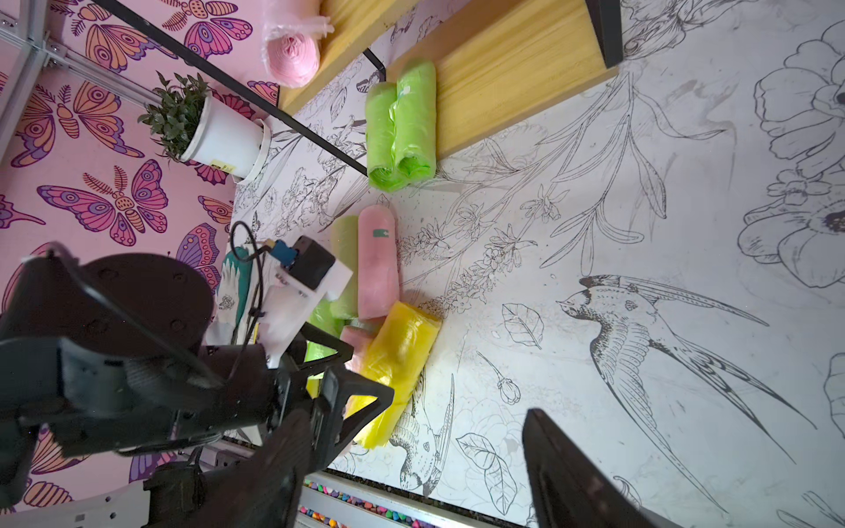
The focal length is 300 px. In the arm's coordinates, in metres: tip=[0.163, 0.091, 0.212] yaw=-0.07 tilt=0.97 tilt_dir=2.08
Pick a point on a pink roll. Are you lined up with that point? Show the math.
Pink roll: pixel (376, 222)
Going straight down, the gripper lands at: (569, 385)
Gap right in the picture ~ -0.192 m
Gap up in the picture ~ 0.174 m
Picture right, in the arm's axes = (cos(yaw), sin(yaw)) = (cos(-0.07), sin(-0.07)) = (0.998, -0.070)
Picture up, in the arm's axes = (-sin(yaw), cos(yaw)) = (0.070, 0.998)
Move = gap right * picture right + gap up * picture up = -0.192 * (0.998, -0.070) + 0.174 * (0.070, 0.998) = (-0.179, 0.187) m
Target = tip + move = (0.163, 0.091) + (-0.179, 0.187) = (-0.016, 0.278) m
Distance to move = sqrt((-0.179)**2 + 0.187**2) = 0.259 m
Lined up (within 0.02 m)? 0.259 >= 0.02, so no
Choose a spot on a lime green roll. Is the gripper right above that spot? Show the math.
Lime green roll: pixel (385, 182)
Going straight down, the gripper lands at: (569, 385)
Gap right in the picture ~ -0.188 m
Gap up in the picture ~ 0.231 m
Picture right, in the arm's axes = (cos(yaw), sin(yaw)) = (cos(-0.07), sin(-0.07)) = (0.998, -0.070)
Picture up, in the arm's axes = (-sin(yaw), cos(yaw)) = (0.070, 0.998)
Move = gap right * picture right + gap up * picture up = -0.188 * (0.998, -0.070) + 0.231 * (0.070, 0.998) = (-0.171, 0.244) m
Target = tip + move = (0.163, 0.091) + (-0.171, 0.244) = (-0.008, 0.335) m
Distance to move = sqrt((-0.171)**2 + 0.244**2) = 0.298 m
Lined up (within 0.02 m)? 0.298 >= 0.02, so no
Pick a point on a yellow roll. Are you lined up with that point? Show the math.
Yellow roll: pixel (397, 353)
Going straight down, the gripper lands at: (569, 385)
Gap right in the picture ~ -0.152 m
Gap up in the picture ~ 0.025 m
Picture right, in the arm's axes = (cos(yaw), sin(yaw)) = (cos(-0.07), sin(-0.07)) = (0.998, -0.070)
Picture up, in the arm's axes = (-sin(yaw), cos(yaw)) = (0.070, 0.998)
Move = gap right * picture right + gap up * picture up = -0.152 * (0.998, -0.070) + 0.025 * (0.070, 0.998) = (-0.150, 0.036) m
Target = tip + move = (0.163, 0.091) + (-0.150, 0.036) = (0.013, 0.127) m
Distance to move = sqrt((-0.150)**2 + 0.036**2) = 0.154 m
Lined up (within 0.02 m)? 0.154 >= 0.02, so no
